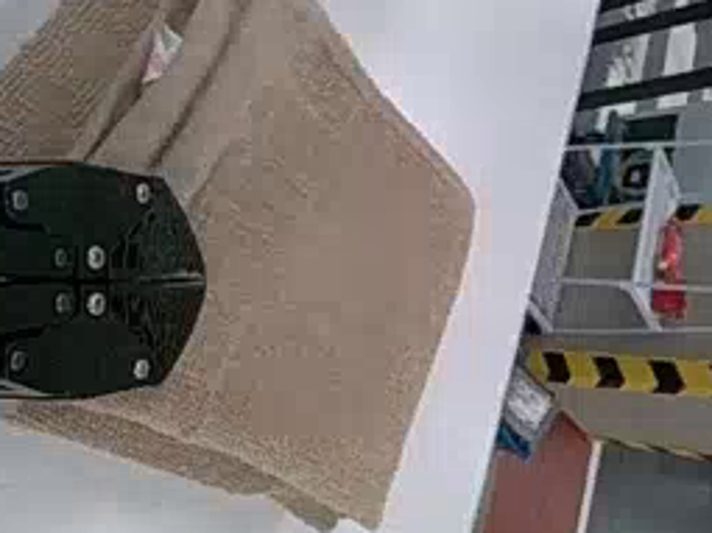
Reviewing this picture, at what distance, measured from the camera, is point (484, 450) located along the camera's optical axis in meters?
0.416

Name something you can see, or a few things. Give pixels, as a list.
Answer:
- towel [336,249]

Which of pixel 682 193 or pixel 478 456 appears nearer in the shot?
pixel 478 456

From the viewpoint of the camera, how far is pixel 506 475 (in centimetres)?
215.0

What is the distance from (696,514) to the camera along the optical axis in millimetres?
4249

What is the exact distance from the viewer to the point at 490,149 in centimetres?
43.5

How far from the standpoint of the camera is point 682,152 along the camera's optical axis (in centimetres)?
214.1

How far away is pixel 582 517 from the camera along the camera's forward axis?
2652 millimetres

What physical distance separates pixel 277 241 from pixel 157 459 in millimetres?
91

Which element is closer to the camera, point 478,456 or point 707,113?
point 478,456

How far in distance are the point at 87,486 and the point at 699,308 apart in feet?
6.869

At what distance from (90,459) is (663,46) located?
408.3cm

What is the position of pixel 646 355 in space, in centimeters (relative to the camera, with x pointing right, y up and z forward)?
(96.2, -29.6, 192.5)

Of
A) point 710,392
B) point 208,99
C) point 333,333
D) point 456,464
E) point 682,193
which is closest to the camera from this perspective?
point 208,99

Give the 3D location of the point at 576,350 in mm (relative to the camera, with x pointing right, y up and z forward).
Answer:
(780, -296, 2079)

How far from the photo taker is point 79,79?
0.673 ft

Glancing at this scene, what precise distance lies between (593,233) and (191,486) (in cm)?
229.2

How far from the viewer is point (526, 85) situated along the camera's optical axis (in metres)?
0.478
